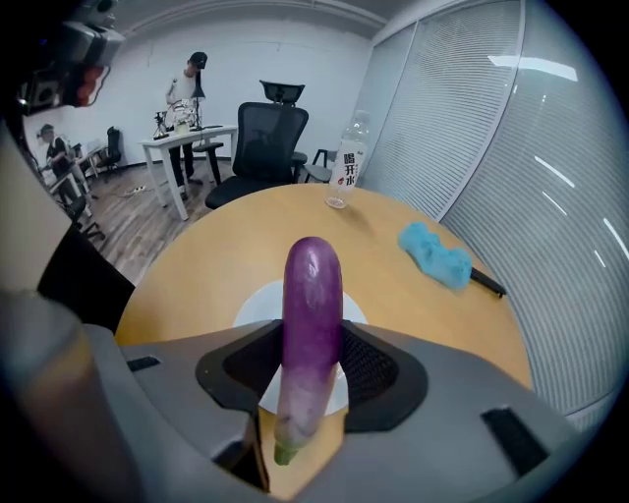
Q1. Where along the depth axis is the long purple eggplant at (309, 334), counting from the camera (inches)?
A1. Looks like 3.4 inches.

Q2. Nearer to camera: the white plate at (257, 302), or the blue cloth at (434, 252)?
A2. The nearer one is the white plate.

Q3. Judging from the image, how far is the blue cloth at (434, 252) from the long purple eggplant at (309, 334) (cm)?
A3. Around 35.0 centimeters.

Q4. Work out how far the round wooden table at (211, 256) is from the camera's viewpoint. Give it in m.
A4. Close to 0.197 meters.

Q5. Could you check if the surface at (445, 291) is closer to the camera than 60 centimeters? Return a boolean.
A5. True

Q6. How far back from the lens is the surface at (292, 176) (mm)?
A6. Approximately 1073 millimeters.

